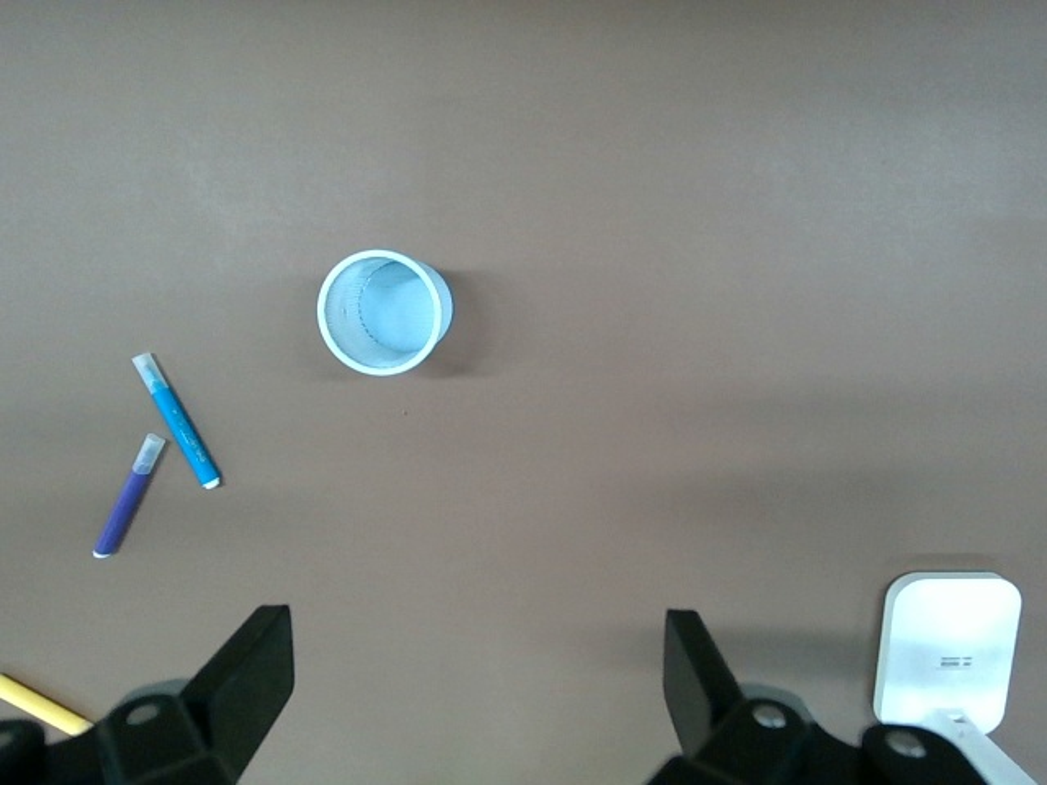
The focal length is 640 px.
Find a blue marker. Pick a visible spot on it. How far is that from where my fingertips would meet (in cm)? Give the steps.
Where the fingertips would meet: at (485, 625), depth: about 16.4 cm
Blue marker: at (166, 399), depth: about 56.1 cm
Ahead = object depth - fingertip depth = 56.1 - 16.4 = 39.7 cm
Right of the fingertips: about -31.1 cm
Down from the fingertips: about -5.6 cm
Straight-line distance = sqrt(ahead^2 + right^2 + down^2) = sqrt(39.7^2 + (-31.1)^2 + (-5.6)^2) = 50.7 cm
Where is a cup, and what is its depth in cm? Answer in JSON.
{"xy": [383, 303], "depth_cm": 54.5}
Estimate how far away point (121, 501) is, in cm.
57.6
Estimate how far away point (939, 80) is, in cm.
51.3
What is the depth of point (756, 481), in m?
0.579
